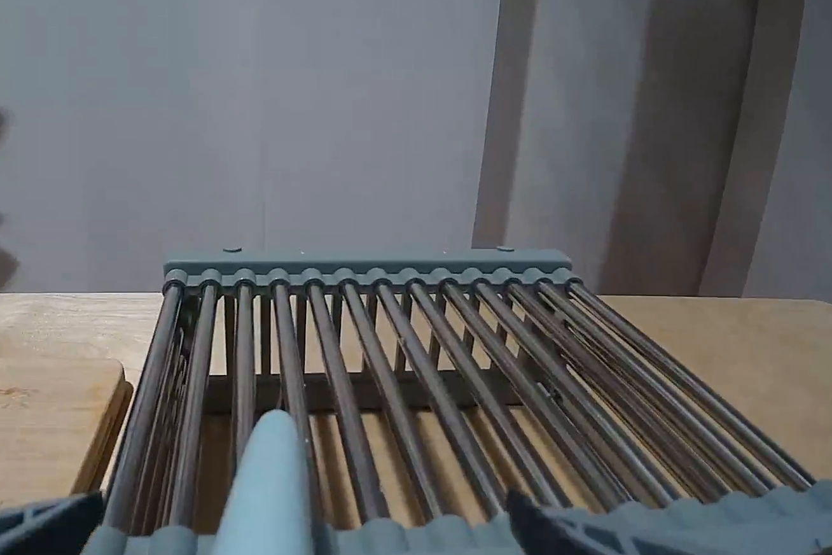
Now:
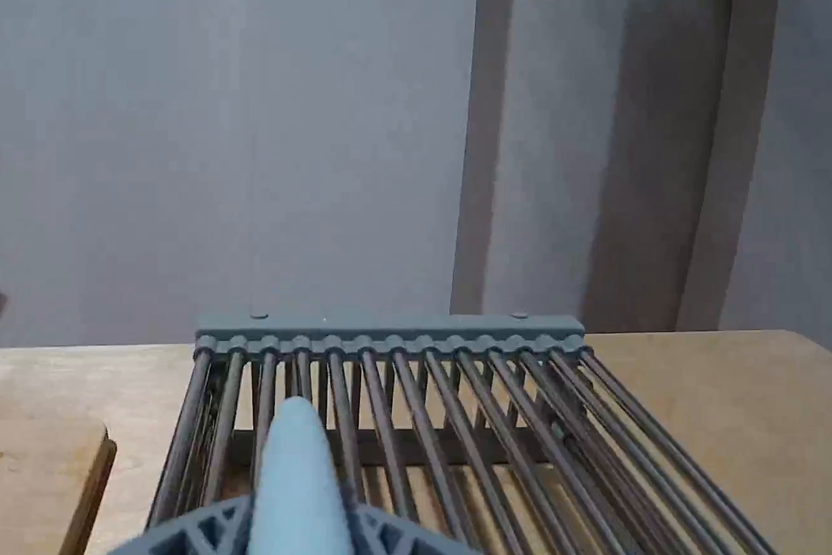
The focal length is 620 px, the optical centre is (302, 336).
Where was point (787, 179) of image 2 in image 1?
[810, 166]
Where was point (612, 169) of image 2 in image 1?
[634, 149]
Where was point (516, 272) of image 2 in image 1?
[533, 251]
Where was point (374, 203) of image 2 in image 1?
[392, 175]
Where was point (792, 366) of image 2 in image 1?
[826, 337]
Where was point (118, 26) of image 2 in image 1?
out of view
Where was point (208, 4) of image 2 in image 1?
out of view
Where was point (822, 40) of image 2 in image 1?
out of view
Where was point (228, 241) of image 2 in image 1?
[241, 211]
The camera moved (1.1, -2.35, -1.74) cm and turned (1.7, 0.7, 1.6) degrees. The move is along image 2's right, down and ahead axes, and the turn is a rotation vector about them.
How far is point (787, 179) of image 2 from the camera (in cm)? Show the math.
In image 1: (810, 166)
Lens distortion: too large to triangulate
Depth ≈ 146.5 cm
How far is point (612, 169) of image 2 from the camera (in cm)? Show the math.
In image 1: (634, 149)
Lens distortion: too large to triangulate
Depth ≈ 163.5 cm
